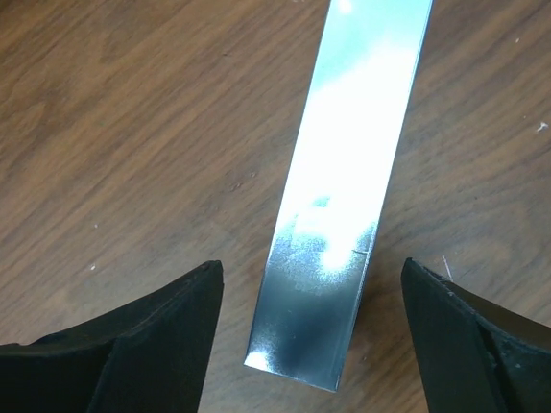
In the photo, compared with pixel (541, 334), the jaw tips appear higher.
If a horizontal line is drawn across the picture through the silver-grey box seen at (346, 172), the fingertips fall below it.
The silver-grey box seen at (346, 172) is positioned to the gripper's right.
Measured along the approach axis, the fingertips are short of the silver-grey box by 2.0 cm.
